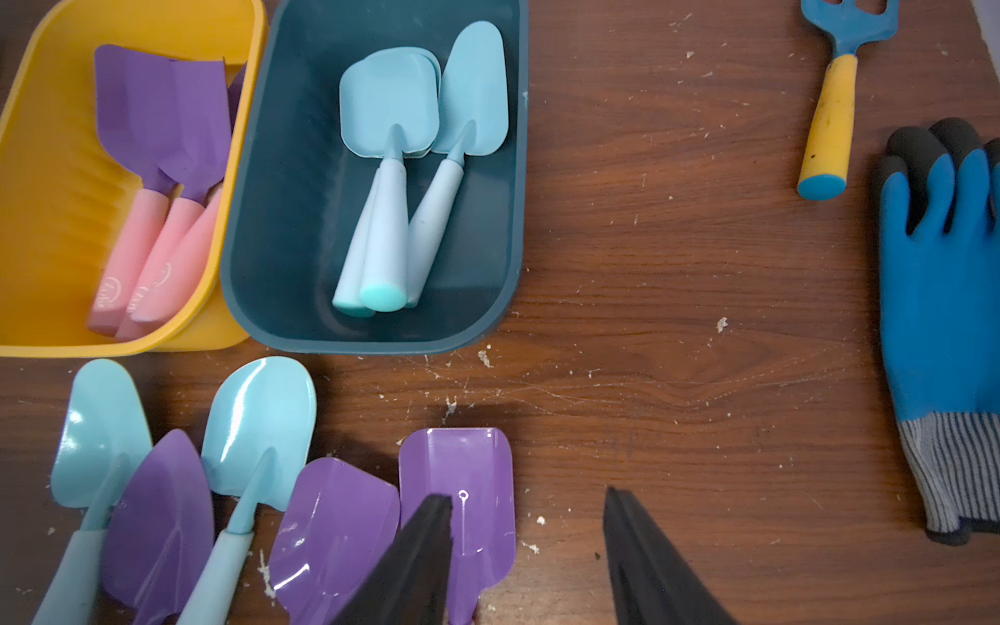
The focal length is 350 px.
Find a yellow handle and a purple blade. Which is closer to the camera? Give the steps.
Yellow handle: at (828, 148), depth ≈ 24.1 cm
Purple blade: at (453, 461), depth ≈ 21.2 cm
Comparison: 21.2 < 24.1
Closer to the camera: purple blade
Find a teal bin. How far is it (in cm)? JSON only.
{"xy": [303, 183], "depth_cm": 24.3}
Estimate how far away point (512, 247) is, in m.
0.189
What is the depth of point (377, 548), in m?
0.206
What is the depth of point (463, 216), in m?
0.264
